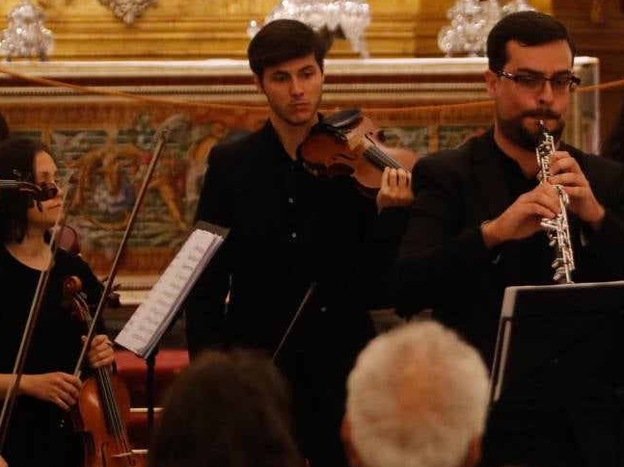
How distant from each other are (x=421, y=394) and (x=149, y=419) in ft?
16.6

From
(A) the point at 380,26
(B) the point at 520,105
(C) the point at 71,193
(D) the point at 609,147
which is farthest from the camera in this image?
(A) the point at 380,26

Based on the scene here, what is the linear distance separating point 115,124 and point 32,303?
498 cm

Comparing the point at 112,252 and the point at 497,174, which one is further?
the point at 112,252

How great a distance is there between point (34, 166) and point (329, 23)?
6.62m

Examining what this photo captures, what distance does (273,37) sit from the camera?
11.2 m

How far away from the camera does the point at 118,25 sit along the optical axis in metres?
22.3

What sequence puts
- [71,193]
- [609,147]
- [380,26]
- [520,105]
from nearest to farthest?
[520,105]
[609,147]
[71,193]
[380,26]

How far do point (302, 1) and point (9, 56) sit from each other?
4.34ft

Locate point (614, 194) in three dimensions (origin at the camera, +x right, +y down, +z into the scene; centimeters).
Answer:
(71, -9, 999)

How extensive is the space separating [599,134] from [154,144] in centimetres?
560

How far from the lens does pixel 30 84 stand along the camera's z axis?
53.9 ft

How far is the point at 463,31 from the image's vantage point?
60.5 ft

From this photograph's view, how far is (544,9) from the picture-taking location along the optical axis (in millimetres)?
21818

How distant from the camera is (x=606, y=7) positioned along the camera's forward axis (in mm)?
23013

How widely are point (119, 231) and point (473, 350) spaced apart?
30.8 ft

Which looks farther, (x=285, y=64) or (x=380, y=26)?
(x=380, y=26)

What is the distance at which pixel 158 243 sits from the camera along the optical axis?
1646 cm

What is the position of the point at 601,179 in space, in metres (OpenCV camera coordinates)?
(0.68, -0.13, 9.96)

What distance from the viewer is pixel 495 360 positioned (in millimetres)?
9116

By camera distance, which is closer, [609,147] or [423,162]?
[423,162]

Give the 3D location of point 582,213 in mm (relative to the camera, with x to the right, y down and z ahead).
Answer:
(600, -45, 9458)

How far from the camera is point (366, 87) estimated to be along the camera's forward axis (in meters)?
16.2
